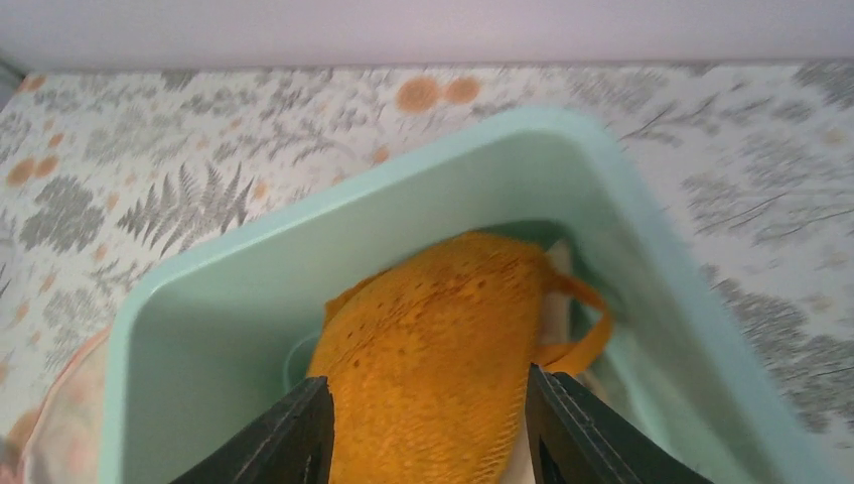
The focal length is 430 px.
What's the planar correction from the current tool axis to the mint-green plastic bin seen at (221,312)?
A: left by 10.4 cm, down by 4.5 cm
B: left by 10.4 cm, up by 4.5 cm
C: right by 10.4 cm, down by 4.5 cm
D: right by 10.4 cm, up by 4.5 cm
A

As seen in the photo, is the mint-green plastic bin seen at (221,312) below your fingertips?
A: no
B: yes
A

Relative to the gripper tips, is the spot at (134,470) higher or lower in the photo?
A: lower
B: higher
A

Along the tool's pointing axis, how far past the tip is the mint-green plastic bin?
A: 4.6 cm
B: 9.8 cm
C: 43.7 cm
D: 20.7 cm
B

